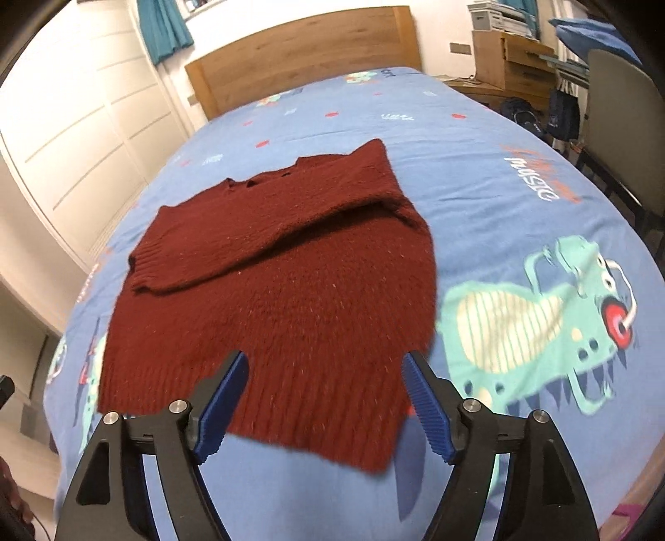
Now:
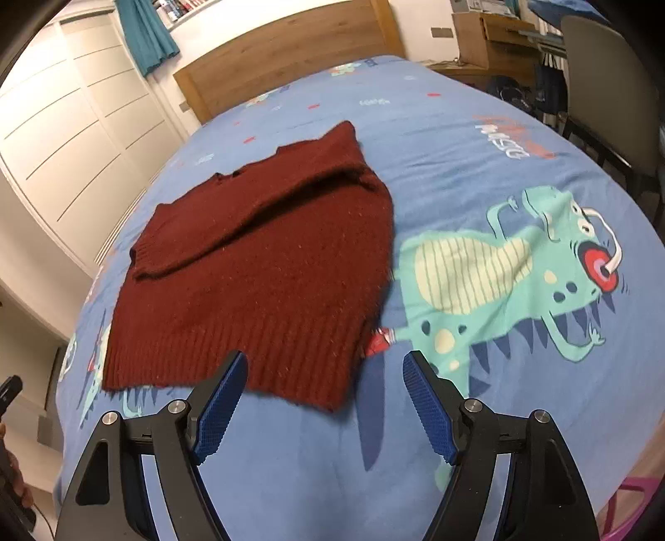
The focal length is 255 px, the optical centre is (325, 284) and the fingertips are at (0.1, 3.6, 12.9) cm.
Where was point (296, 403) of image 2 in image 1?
[332, 460]
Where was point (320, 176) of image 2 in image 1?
[356, 203]
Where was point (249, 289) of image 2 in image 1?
[273, 328]
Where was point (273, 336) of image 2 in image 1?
[306, 388]
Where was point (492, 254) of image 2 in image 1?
[529, 310]
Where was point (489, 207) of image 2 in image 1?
[526, 257]
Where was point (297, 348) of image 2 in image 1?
[335, 405]
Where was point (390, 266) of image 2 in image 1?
[434, 319]
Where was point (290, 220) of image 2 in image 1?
[320, 251]
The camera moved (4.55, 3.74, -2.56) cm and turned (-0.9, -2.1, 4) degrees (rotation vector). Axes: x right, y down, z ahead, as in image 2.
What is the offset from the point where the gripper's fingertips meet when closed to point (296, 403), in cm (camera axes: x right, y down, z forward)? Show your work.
In image 1: (332, 460)
Lens distortion: too large to triangulate
Depth by eye ≈ 19.7 cm
Right of the camera ≈ -2.4 cm
Down from the camera ≈ 10.0 cm
Offset = (right, down, depth) - fingertips = (-2.4, 10.0, 19.7) - (0.1, 3.6, 12.9) = (-2.5, 6.4, 6.8) cm
Would closing now pinch that exact spot? no
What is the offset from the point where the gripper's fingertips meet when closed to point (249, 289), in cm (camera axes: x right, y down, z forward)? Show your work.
In image 1: (273, 328)
Lens distortion: small
Corrected for the turn = (273, 328) rotated by (0.9, 2.1, -4) degrees = (286, 327)
Shift in y = 327 - 289 = 38 px
Pixels from centre = 327 - 284 = 43 px
Depth = (focal length · move down - pixels from centre · move ahead) / shift = (255 · 3.74 - 43 · (-2.56)) / 38 = (953.7 - (-110.08)) / 38 = 1063.78 / 38 = 28.0 cm
Right of the camera ≈ -8.6 cm
Down from the camera ≈ 0.5 cm
Offset = (right, down, depth) - fingertips = (-8.6, 0.5, 28.0) - (0.1, 3.6, 12.9) = (-8.7, -3.1, 15.1) cm
Would closing now pinch that exact spot? no
